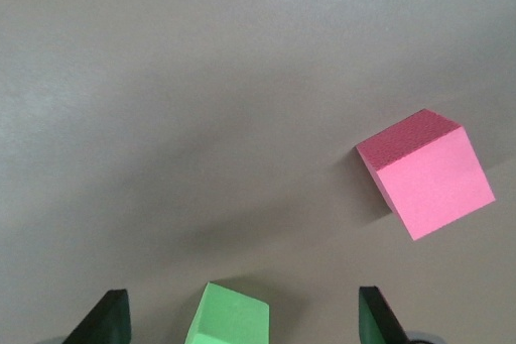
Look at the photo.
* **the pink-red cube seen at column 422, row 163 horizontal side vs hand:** right
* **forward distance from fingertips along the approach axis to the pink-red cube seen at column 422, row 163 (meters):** 0.09
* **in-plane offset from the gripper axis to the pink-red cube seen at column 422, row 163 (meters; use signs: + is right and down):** [0.11, -0.04]
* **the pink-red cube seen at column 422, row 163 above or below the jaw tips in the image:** above
